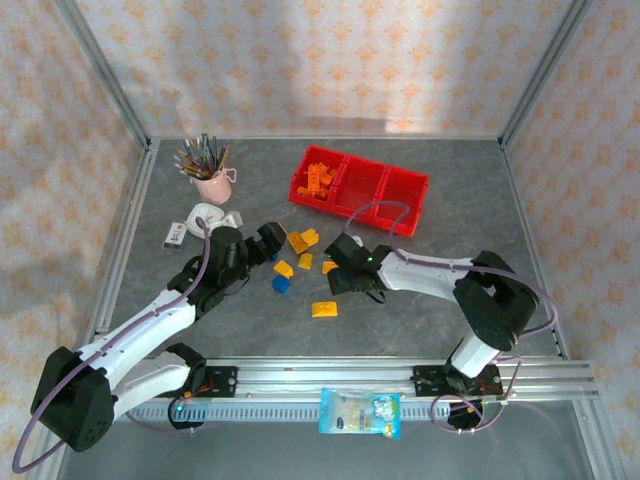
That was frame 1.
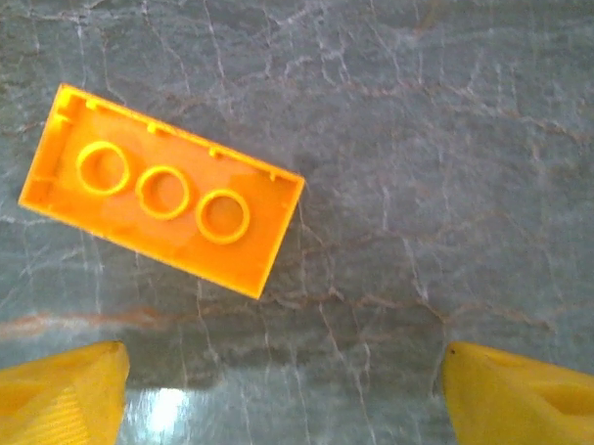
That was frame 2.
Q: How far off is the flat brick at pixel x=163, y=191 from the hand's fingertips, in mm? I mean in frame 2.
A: 52
